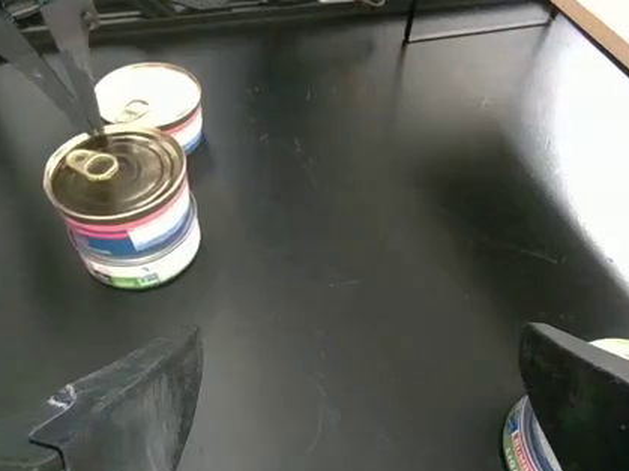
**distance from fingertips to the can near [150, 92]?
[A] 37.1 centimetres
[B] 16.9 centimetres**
A

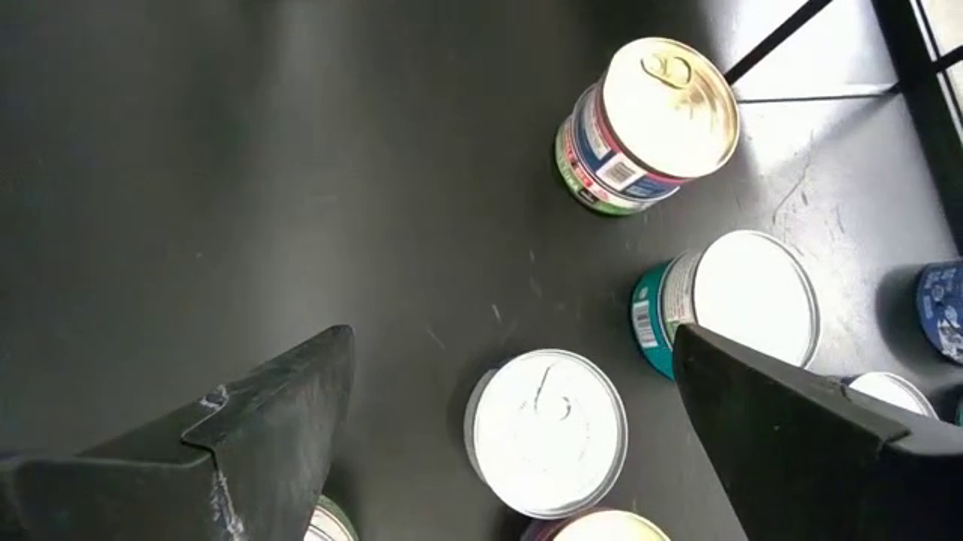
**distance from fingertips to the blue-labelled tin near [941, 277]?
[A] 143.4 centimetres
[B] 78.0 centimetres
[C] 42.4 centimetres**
C

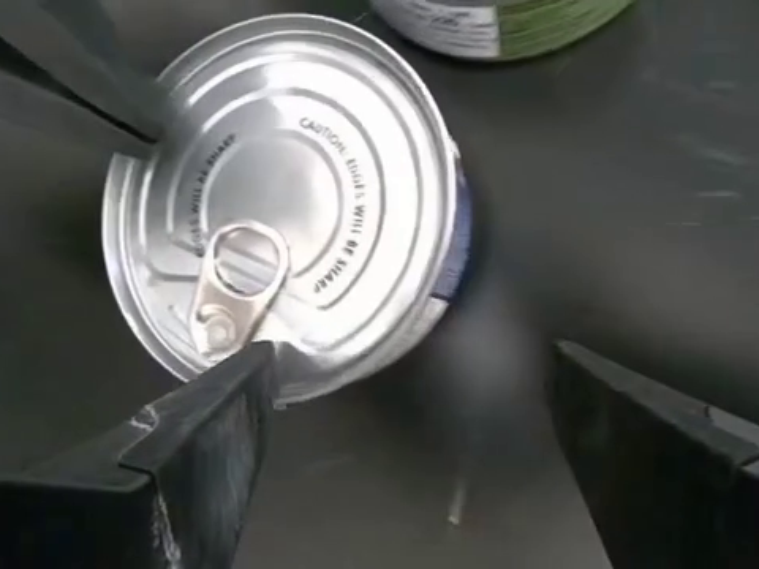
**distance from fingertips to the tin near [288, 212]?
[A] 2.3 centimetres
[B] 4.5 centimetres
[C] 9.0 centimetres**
B

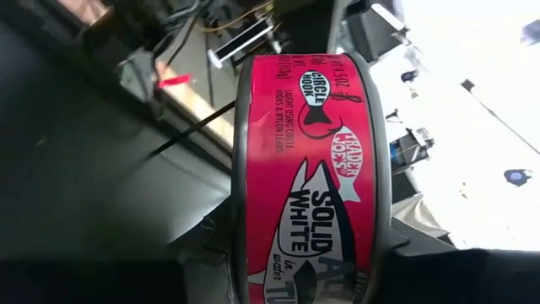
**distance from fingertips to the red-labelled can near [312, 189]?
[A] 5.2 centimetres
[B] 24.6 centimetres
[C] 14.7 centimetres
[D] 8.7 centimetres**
A

